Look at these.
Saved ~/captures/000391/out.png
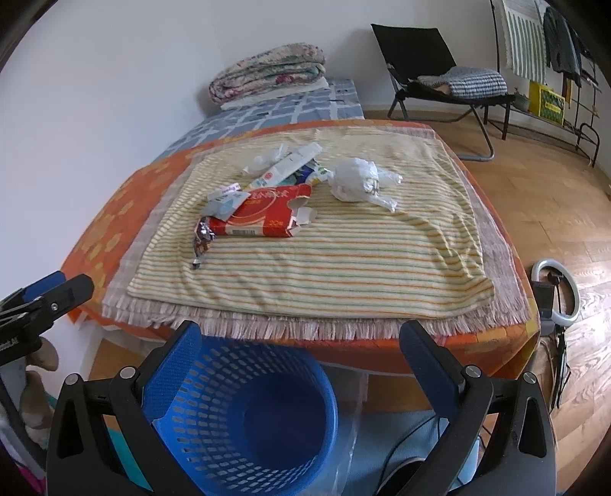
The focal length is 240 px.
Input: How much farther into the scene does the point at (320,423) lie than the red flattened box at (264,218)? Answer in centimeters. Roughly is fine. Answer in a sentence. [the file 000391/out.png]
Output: The offset in depth of the point at (320,423) relative to the red flattened box at (264,218) is 6 centimetres.
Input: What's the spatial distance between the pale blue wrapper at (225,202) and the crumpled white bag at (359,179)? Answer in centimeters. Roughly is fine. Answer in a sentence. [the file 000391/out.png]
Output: As the crow flies, the pale blue wrapper at (225,202) to the crumpled white bag at (359,179) is 20 centimetres.
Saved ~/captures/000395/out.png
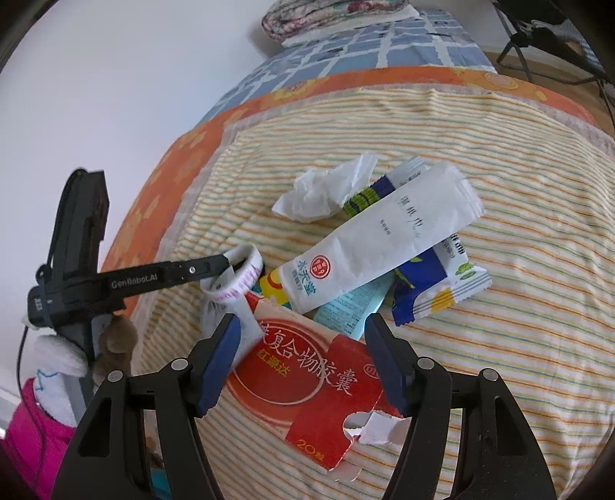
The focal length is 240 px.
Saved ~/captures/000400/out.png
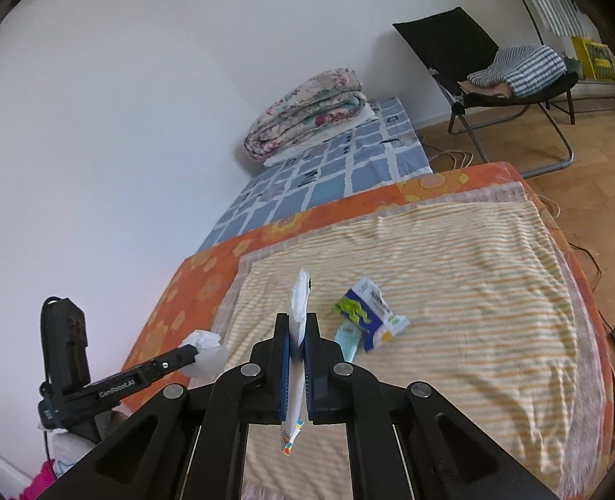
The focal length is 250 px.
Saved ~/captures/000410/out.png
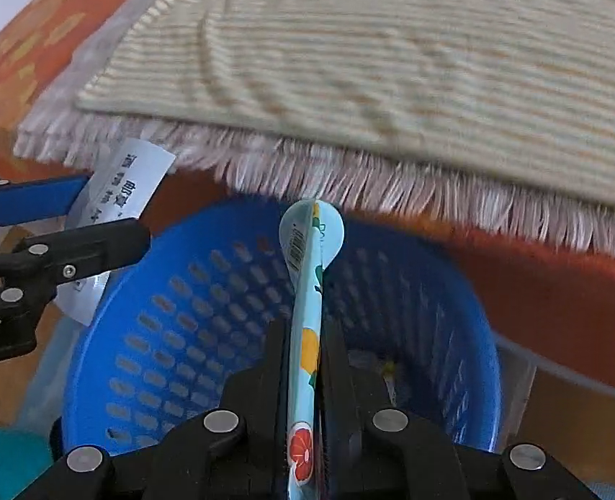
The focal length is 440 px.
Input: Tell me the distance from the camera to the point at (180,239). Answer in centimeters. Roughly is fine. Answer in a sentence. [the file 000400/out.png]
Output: The z-distance from the camera to the point at (180,239) is 100 centimetres.
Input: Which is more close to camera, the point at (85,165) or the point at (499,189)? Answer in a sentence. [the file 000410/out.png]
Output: Of the point at (85,165) and the point at (499,189), the shallower in depth is the point at (499,189).
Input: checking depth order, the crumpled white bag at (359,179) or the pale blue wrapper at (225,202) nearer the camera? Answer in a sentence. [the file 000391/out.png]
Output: Checking the crumpled white bag at (359,179) against the pale blue wrapper at (225,202), the one with less depth is the crumpled white bag.
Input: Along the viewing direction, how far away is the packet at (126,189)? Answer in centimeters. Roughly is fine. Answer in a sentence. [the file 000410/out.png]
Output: The range from the camera to the packet at (126,189) is 17 centimetres.
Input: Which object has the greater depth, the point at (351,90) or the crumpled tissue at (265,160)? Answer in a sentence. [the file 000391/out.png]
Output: Ranking the point at (351,90) and the crumpled tissue at (265,160) by depth, the farther comes out as the point at (351,90).
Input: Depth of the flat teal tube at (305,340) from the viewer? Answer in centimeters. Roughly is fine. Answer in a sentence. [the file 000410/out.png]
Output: The camera's distance to the flat teal tube at (305,340) comes out to 10 centimetres.
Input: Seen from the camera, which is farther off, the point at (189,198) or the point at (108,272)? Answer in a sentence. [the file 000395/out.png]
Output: When the point at (189,198) and the point at (108,272) are compared by camera distance, the farther is the point at (189,198).
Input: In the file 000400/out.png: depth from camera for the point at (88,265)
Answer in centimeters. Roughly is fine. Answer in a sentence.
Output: The depth at the point at (88,265) is 63 centimetres.
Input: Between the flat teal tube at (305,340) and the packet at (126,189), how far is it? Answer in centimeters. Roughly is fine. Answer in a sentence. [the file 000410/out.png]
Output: Taking depth into account, the packet at (126,189) and the flat teal tube at (305,340) are 11 centimetres apart.
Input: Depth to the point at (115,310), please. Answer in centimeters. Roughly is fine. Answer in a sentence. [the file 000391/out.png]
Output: The range from the camera to the point at (115,310) is 29 centimetres.
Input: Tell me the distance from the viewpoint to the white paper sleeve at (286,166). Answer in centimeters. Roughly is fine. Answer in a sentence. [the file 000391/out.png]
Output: The estimated depth of the white paper sleeve at (286,166) from the camera is 36 centimetres.
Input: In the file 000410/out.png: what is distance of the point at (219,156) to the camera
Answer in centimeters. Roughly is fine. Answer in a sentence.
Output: The point at (219,156) lies at roughly 22 centimetres from the camera.
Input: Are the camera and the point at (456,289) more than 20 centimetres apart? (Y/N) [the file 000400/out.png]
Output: Y
